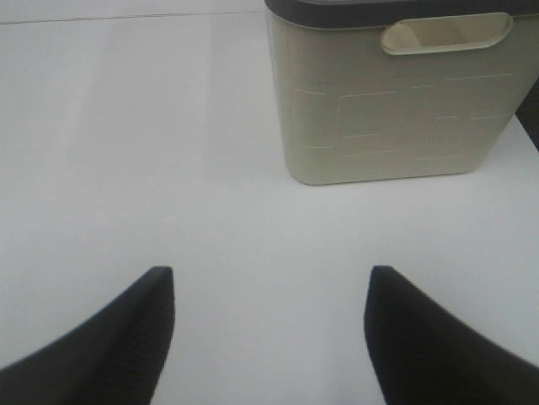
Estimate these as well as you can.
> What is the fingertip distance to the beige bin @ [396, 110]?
27.3 centimetres.
